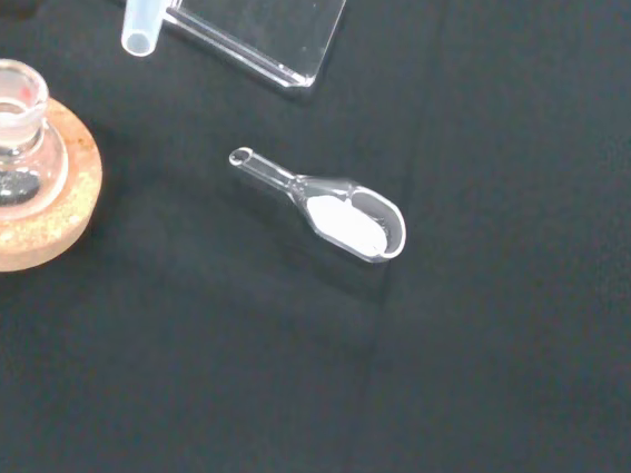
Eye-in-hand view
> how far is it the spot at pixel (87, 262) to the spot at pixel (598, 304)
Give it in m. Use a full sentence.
As the crow flies, the spot at pixel (87, 262) to the spot at pixel (598, 304) is 0.321 m.
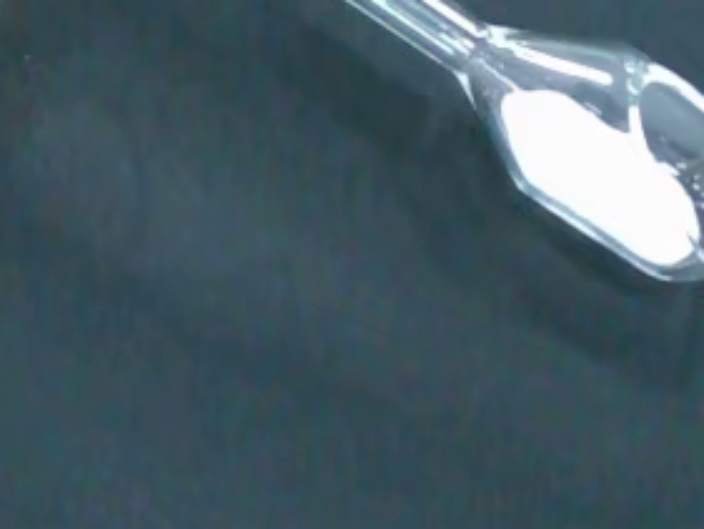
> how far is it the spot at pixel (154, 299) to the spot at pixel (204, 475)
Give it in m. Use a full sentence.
As the crow flies, the spot at pixel (154, 299) to the spot at pixel (204, 475) is 0.032 m.
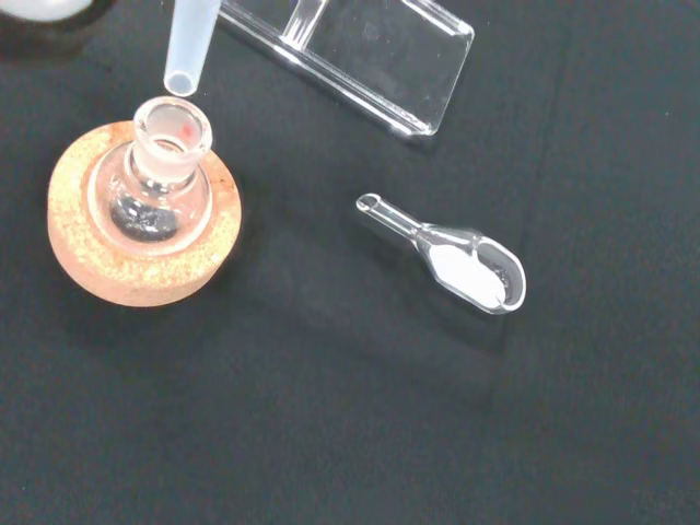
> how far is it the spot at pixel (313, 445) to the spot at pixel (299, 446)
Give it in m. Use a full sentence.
As the crow flies, the spot at pixel (313, 445) to the spot at pixel (299, 446) is 0.007 m.
